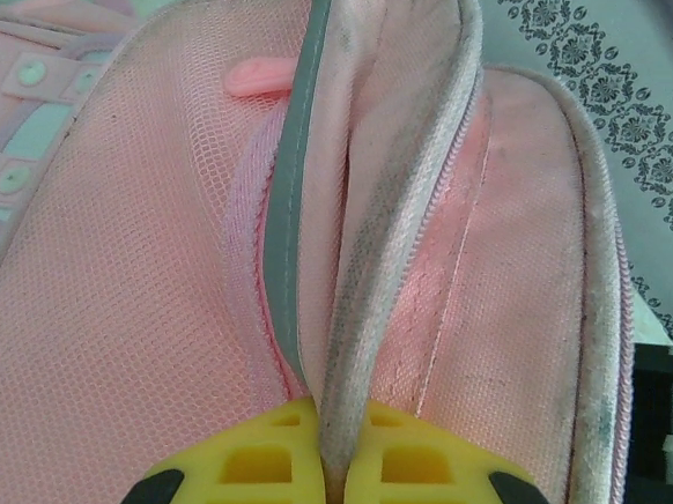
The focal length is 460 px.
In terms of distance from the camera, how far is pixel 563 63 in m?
0.561

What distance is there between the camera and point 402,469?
0.236 feet

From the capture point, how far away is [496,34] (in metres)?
0.606

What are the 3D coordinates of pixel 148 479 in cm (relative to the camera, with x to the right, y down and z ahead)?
(-2.6, 3.1, 6.2)

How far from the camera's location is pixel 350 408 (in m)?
0.072

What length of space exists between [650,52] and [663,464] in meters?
0.501

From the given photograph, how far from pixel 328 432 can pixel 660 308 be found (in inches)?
26.69

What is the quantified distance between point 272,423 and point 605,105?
612mm

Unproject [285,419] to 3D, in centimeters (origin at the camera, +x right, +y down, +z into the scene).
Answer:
(-0.9, 3.0, 8.0)

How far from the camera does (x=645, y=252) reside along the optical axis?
582 millimetres

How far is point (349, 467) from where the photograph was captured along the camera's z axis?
0.066 m

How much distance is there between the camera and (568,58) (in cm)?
55.6

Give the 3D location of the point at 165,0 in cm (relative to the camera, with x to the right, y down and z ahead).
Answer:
(-15.5, -22.8, 41.0)

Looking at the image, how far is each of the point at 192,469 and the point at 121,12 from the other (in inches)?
16.77

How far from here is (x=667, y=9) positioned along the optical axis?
1.543 ft

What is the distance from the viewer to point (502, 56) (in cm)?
61.2

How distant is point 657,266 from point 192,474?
0.672 metres

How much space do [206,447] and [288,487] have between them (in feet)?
0.056
